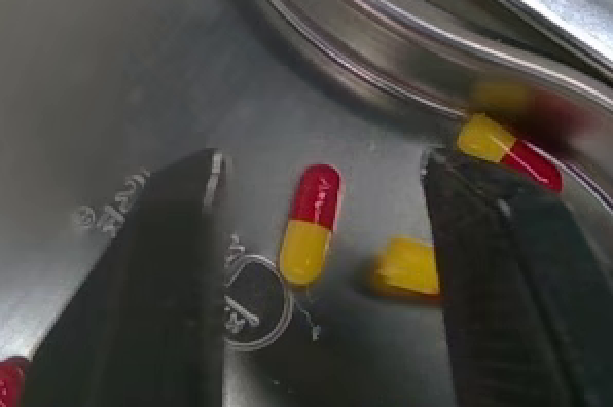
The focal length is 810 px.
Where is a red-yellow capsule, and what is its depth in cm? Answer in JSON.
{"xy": [486, 138], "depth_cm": 13.1}
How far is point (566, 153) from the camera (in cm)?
12.9
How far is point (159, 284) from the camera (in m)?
0.070
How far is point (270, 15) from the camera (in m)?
0.147
